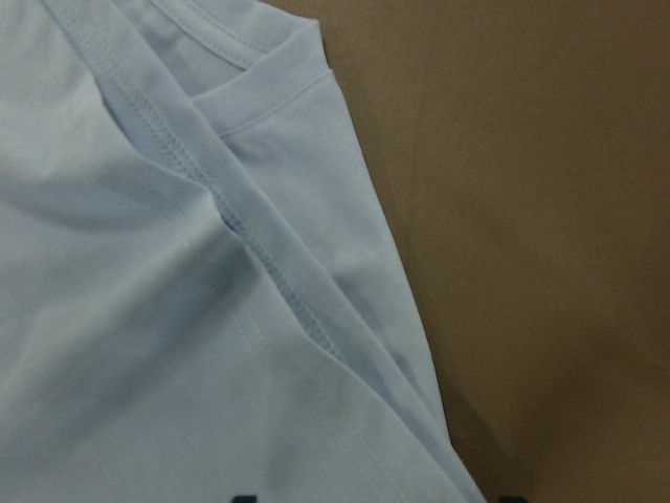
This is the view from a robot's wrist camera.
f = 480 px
In camera coordinates, point (x=99, y=138) has a depth of 17.6 cm.
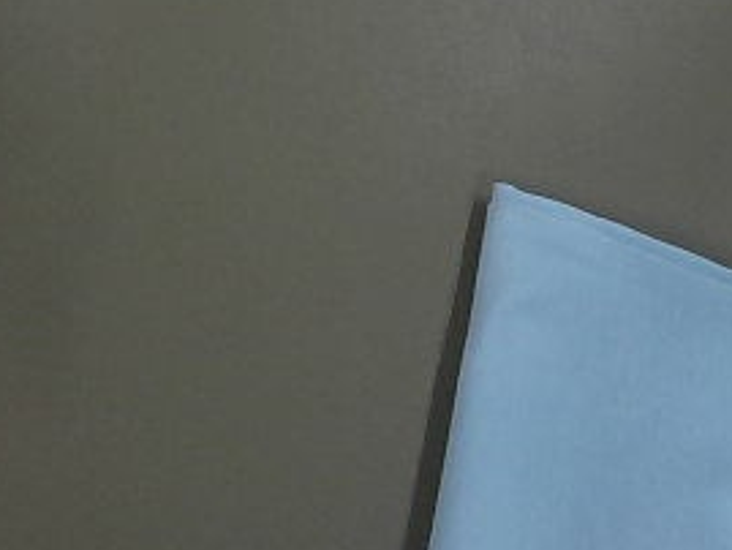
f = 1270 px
In camera coordinates, point (x=572, y=47) has a depth of 35.8 cm.
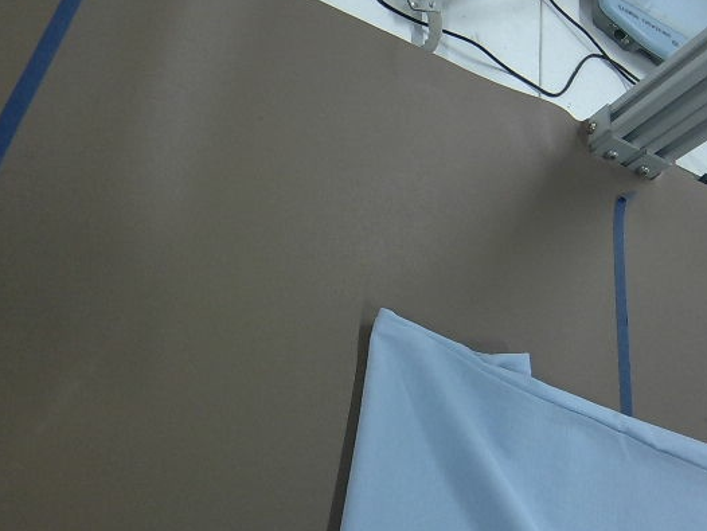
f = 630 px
In camera coordinates, point (x=207, y=219) has a depth of 33.8 cm.
